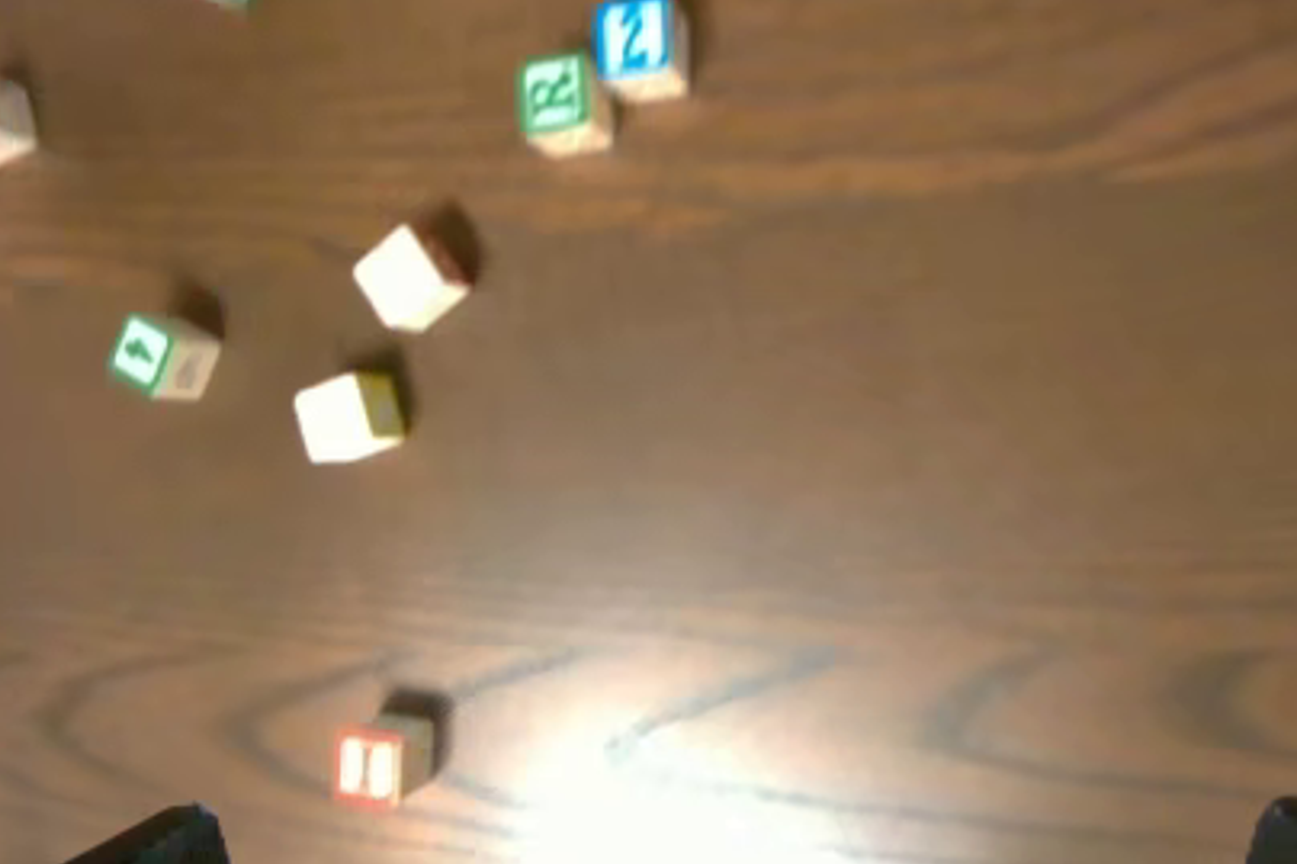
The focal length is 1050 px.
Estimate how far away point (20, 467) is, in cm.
52.4
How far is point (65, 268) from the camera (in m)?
0.512
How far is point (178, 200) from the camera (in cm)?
49.5
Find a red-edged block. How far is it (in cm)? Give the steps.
Position in the image: (386, 749)
Opposite edges: (335, 762), (431, 762)
Apparent size = 431 - 335 = 96 px
Real size ~ 4.0 cm
Depth = focal length * real size / apparent size = 1050 * 4.0 / 96 = 43.8 cm
